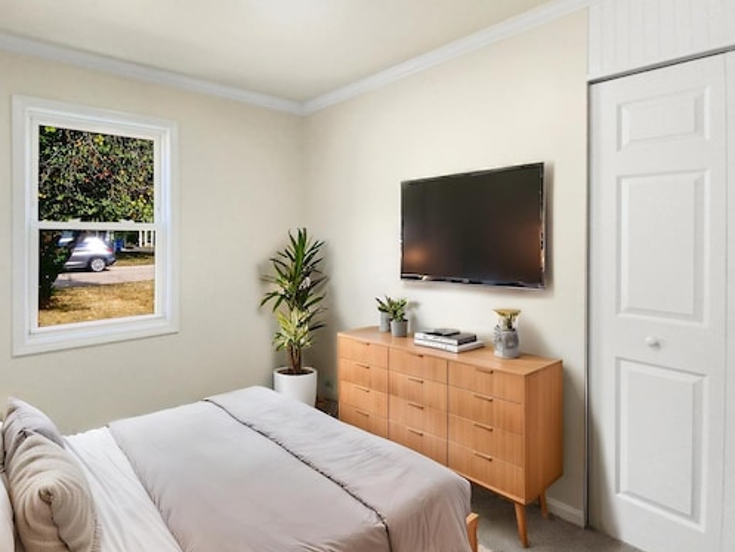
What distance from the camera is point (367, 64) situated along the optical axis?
11.1 feet

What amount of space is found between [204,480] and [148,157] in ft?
8.63

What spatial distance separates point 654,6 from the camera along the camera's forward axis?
2316 millimetres

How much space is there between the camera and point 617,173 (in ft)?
8.10

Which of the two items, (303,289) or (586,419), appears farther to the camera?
(303,289)

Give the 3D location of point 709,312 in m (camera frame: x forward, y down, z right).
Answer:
(2.21, 0.16, 1.47)

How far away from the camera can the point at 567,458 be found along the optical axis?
267 cm

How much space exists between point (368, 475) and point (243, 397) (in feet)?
3.58

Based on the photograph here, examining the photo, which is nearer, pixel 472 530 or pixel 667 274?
pixel 472 530

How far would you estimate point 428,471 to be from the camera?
75.6 inches

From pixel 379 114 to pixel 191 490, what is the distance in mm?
2883

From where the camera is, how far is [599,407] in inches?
101

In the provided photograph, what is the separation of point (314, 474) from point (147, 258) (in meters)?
2.41

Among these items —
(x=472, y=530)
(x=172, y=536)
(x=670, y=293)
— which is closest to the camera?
(x=172, y=536)

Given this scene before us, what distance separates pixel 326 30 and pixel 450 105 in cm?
93

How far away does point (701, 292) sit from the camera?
223cm

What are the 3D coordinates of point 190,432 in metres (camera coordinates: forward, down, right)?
(2.22, 0.75, -0.85)

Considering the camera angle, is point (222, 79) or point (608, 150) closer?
point (608, 150)

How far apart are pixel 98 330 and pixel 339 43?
256 centimetres

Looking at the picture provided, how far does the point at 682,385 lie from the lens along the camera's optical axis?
2290 mm

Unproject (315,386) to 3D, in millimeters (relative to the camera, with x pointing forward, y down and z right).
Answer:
(4026, 936, -451)

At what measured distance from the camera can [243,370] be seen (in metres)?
3.96

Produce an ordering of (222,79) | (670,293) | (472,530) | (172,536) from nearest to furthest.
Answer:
(172,536)
(472,530)
(670,293)
(222,79)
